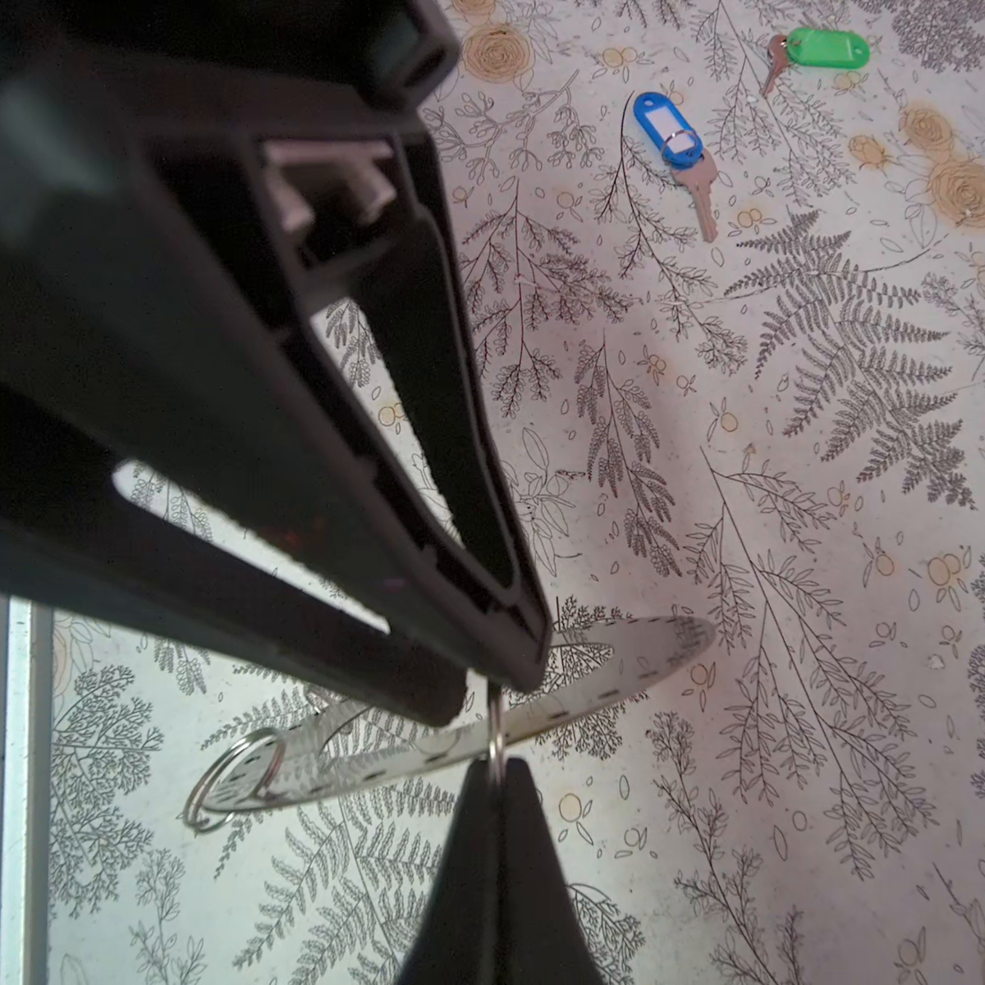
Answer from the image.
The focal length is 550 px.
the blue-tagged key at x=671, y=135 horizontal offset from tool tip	9.4 centimetres right.
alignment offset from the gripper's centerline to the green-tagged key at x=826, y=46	19.1 centimetres right and 15.3 centimetres up.
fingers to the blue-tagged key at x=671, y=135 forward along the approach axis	27.2 centimetres.
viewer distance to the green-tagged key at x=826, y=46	31.5 centimetres.
